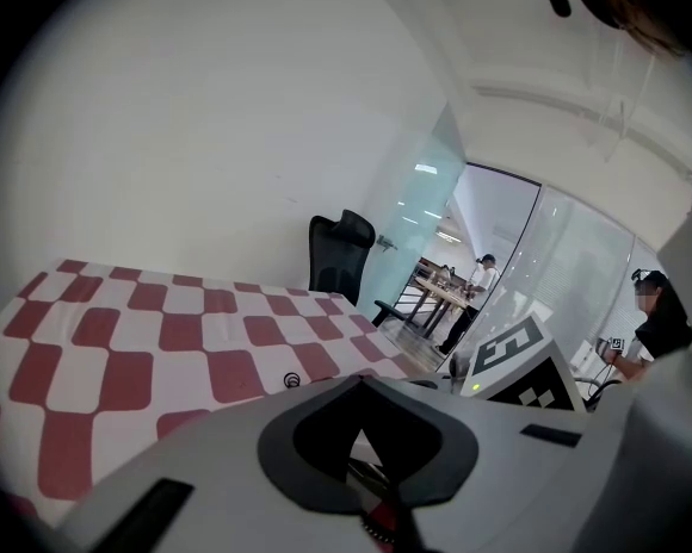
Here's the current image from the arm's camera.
What is the direct line distance between the surface at (x=520, y=256) and the surface at (x=504, y=172)? Reply in plain English.
The segment joining the surface at (x=520, y=256) and the surface at (x=504, y=172) has a length of 95.7 centimetres.
If you measured from the camera, would the surface at (x=297, y=225) or the surface at (x=288, y=134) be closer? Reply in plain English.
Of the surface at (x=297, y=225) and the surface at (x=288, y=134), nearest the camera position is the surface at (x=288, y=134).
In three-dimensional space, how far apart are the surface at (x=292, y=223) and the surface at (x=297, y=225)? Reply in plain English.
As the crow flies, the surface at (x=292, y=223) to the surface at (x=297, y=225) is 3.3 centimetres.
Pick the nearer of the surface at (x=271, y=368) and the surface at (x=292, y=223). Reply in plain English.
Of the surface at (x=271, y=368) and the surface at (x=292, y=223), the one in front from the camera's view is the surface at (x=271, y=368).
Figure out whether the surface at (x=403, y=316) or the surface at (x=504, y=172) is nearer the camera. Reply in plain English.
Between the surface at (x=403, y=316) and the surface at (x=504, y=172), the nearer to the camera turns out to be the surface at (x=403, y=316).
How far would I have to move to get from the surface at (x=403, y=316) to the surface at (x=288, y=134) in a straight line? Reply in plain English.
The surface at (x=288, y=134) lies at a distance from the surface at (x=403, y=316) of about 121.1 centimetres.
